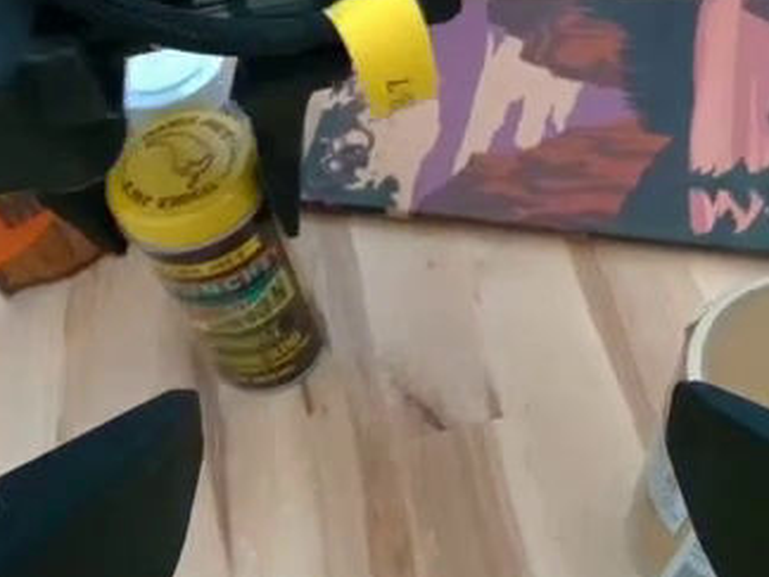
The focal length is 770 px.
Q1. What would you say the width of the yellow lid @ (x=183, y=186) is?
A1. Somewhere near 4.5 centimetres.

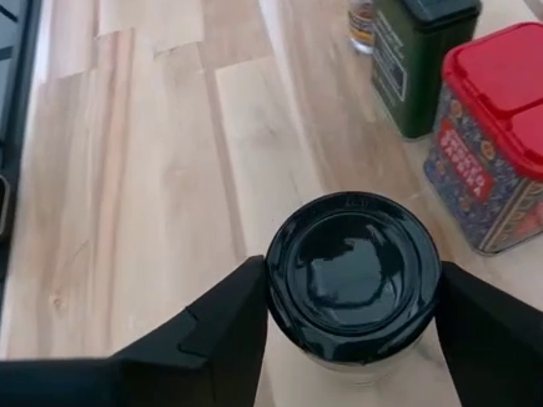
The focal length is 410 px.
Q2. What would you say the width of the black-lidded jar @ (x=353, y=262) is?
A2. Somewhere near 4.3 centimetres.

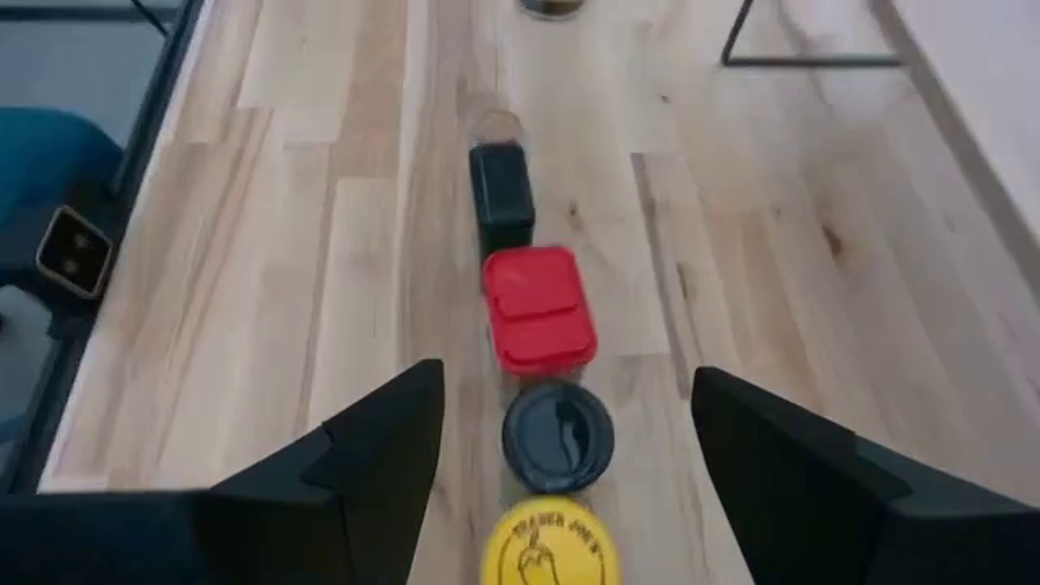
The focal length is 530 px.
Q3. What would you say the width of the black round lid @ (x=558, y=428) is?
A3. Somewhere near 4.3 centimetres.

